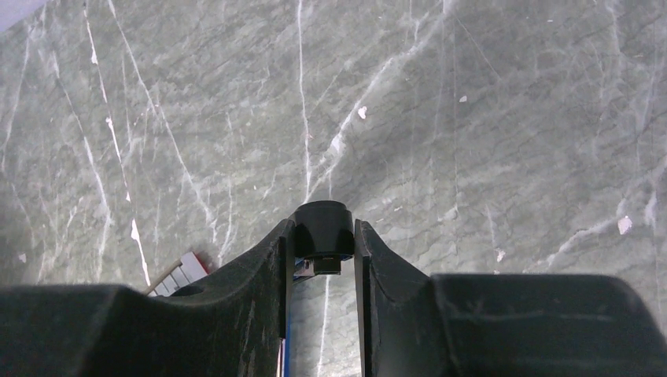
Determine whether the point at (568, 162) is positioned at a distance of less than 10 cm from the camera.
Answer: no
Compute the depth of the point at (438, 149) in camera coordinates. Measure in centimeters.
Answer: Maybe 25.7 cm.
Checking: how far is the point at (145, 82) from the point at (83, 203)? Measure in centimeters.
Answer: Straight line: 15.3 cm.
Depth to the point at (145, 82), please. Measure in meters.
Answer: Somewhere near 0.343 m.
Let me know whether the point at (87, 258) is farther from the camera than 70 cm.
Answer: no
